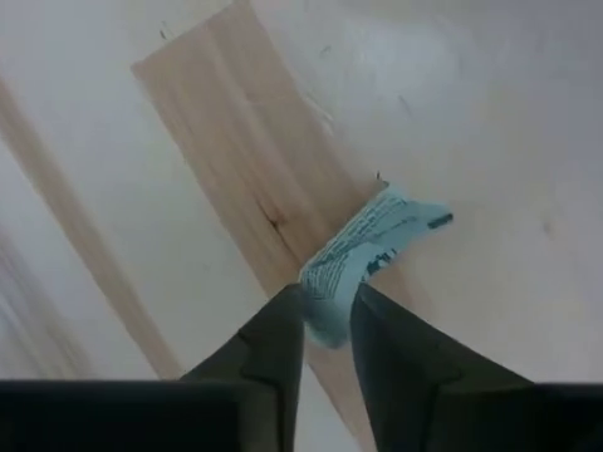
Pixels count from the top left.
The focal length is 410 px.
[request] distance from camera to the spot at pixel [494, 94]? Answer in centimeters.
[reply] 12
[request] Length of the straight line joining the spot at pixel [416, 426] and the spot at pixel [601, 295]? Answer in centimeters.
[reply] 10
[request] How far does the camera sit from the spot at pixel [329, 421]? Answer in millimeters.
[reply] 133
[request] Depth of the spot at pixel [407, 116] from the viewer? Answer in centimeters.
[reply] 12
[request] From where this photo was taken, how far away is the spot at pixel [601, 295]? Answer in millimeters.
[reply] 128
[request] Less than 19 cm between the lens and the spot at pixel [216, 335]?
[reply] Yes.
